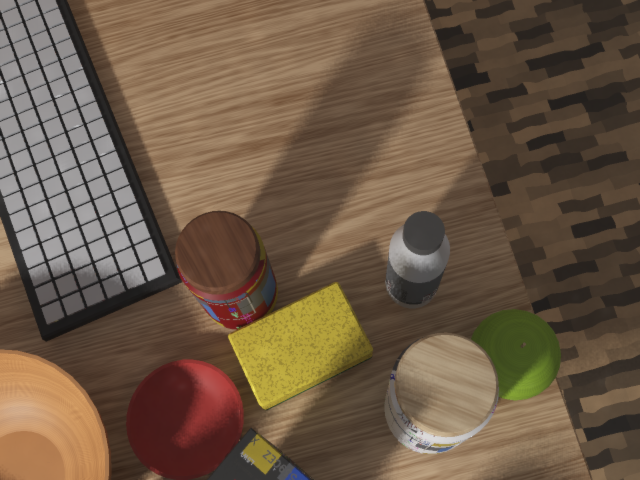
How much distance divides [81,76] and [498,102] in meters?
0.989

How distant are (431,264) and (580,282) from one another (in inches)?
37.04

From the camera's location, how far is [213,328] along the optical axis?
73.4cm

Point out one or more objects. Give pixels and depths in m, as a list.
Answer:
- jar (226,268): 0.611 m
- bottle (417,260): 0.617 m

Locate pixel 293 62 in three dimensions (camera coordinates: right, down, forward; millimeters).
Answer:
(-26, -174, 812)

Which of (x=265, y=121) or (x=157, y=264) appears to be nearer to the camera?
(x=157, y=264)

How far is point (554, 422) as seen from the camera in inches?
27.39

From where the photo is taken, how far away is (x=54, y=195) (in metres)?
0.765

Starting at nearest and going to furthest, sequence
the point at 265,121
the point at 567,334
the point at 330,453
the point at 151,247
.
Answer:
the point at 330,453 < the point at 151,247 < the point at 265,121 < the point at 567,334

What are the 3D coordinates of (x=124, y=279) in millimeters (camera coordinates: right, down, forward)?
(-173, 35, 733)

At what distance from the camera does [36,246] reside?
2.450ft

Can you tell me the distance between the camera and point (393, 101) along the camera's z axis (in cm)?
79.5

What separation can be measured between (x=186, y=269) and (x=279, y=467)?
0.571 ft

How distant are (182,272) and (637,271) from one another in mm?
1099

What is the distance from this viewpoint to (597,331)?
57.17 inches

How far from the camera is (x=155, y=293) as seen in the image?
29.22 inches

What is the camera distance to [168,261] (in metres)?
0.740

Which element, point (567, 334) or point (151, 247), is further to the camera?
point (567, 334)
